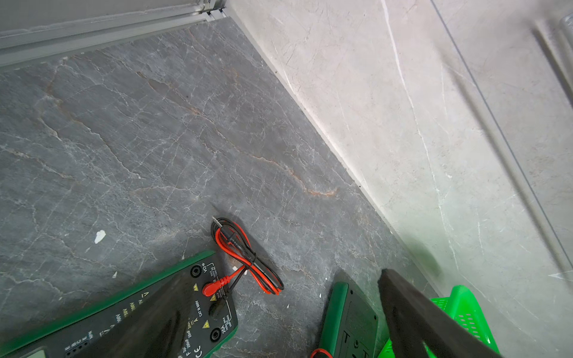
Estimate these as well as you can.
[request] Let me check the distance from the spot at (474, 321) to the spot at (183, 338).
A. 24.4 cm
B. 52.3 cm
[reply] B
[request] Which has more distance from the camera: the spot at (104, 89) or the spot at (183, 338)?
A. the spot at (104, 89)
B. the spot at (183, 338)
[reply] A
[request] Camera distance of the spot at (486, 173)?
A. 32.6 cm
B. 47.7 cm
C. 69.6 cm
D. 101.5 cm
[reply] A
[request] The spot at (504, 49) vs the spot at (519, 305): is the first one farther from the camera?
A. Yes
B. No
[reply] B
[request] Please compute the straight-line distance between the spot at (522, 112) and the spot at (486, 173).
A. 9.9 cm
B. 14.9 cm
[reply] A
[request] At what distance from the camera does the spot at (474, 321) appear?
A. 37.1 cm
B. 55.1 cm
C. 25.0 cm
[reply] A
